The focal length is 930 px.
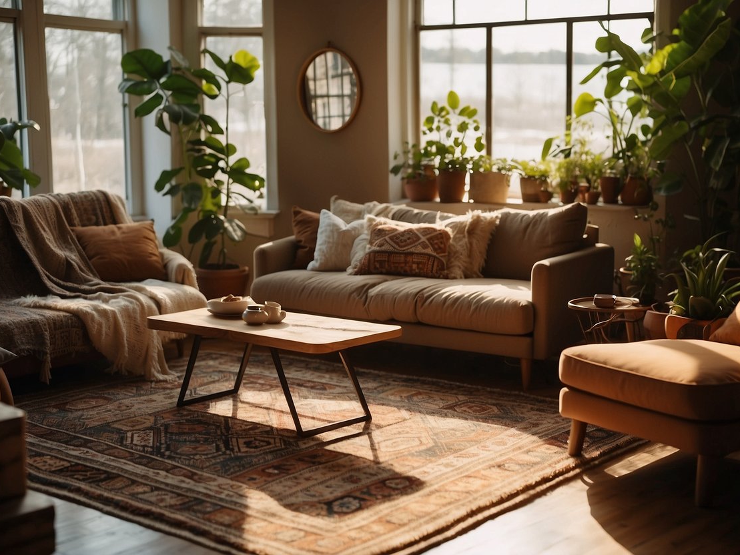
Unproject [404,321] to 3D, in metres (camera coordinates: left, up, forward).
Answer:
(-0.18, -0.23, 4.98)

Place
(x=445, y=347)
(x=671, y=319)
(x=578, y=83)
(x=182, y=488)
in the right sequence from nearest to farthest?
(x=182, y=488) < (x=671, y=319) < (x=445, y=347) < (x=578, y=83)

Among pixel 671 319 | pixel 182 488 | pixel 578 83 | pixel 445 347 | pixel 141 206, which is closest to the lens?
pixel 182 488

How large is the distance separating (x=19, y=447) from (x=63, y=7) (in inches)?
214

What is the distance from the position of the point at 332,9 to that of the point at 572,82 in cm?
173

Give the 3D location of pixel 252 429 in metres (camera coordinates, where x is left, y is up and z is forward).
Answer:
(0.51, -0.66, 4.02)

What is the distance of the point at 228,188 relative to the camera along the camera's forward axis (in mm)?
6355

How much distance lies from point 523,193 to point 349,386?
6.42 feet

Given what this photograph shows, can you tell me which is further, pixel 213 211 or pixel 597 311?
pixel 213 211

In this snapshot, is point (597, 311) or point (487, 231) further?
point (487, 231)

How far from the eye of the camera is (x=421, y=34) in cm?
645

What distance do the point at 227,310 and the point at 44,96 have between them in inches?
114

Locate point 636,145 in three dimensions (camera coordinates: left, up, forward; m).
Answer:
(-1.56, 0.78, 5.46)

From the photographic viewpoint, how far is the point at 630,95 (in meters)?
5.65

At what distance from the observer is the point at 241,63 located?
21.0 ft

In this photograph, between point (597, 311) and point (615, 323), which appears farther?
point (615, 323)

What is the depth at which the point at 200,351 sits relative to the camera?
5.57 metres

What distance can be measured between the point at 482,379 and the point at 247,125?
9.83ft

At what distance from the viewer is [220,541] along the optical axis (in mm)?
2844

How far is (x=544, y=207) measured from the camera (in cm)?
587

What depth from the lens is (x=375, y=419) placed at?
4.15m

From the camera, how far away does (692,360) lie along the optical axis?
10.7 feet

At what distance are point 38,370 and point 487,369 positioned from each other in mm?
2347
